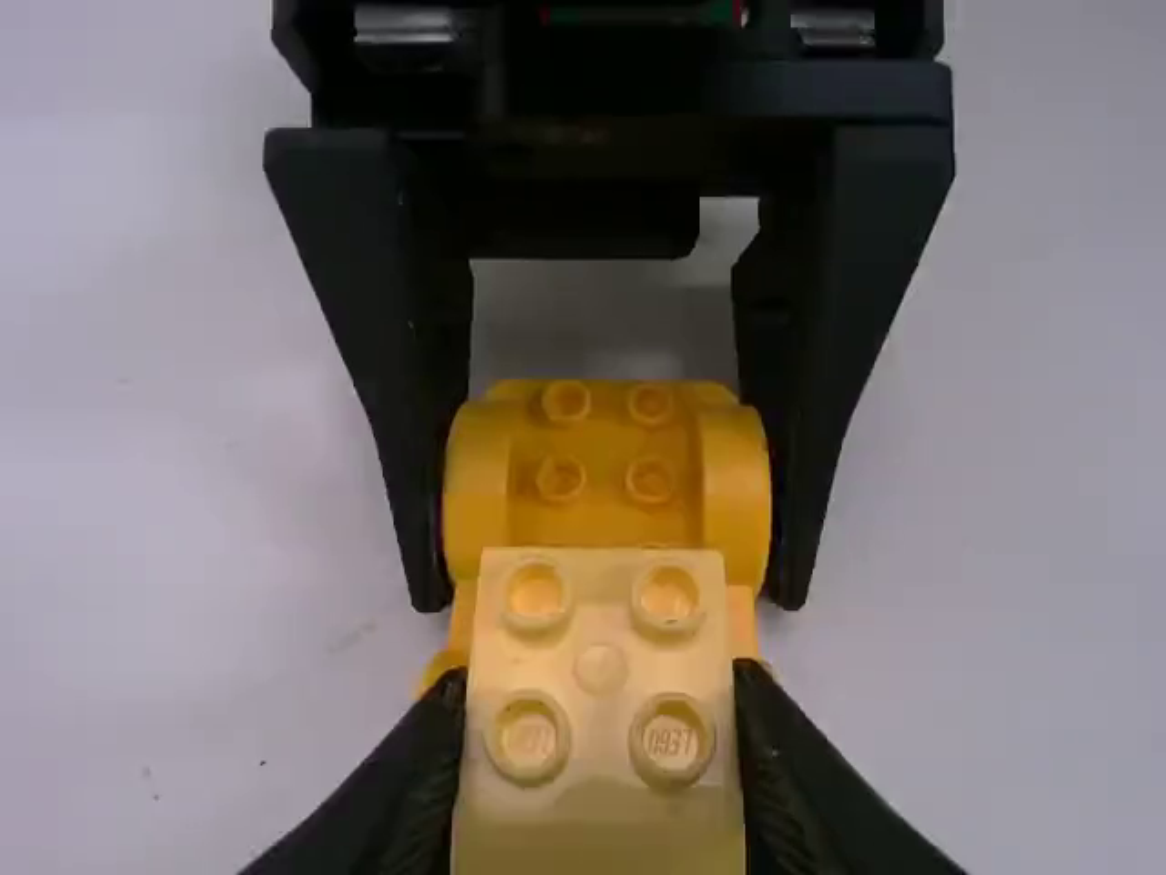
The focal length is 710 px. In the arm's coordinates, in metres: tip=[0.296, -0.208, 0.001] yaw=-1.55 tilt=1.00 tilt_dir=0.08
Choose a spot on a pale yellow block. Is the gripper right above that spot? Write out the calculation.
Pale yellow block: pixel (600, 679)
Where the gripper would land: (602, 702)
Error right in the picture ≈ 0.001 m
Error up in the picture ≈ 0.000 m
Picture right, in the arm's axes = (cos(yaw), sin(yaw)) = (cos(-1.55), sin(-1.55)) = (0.021, -1.000)
Picture up, in the arm's axes = (-sin(yaw), cos(yaw)) = (1.000, 0.021)
Move = error right · picture right + error up · picture up = 0.001 · (0.021, -1.000) + 0.000 · (1.000, 0.021) = (0.000, -0.001) m
Target = tip + move = (0.296, -0.208) + (0.000, -0.001) = (0.296, -0.209) m
Distance to move = √(0.000² + (-0.001)²) = 0.001 m
Lined up (within 0.02 m)? 0.001 < 0.02, so yes
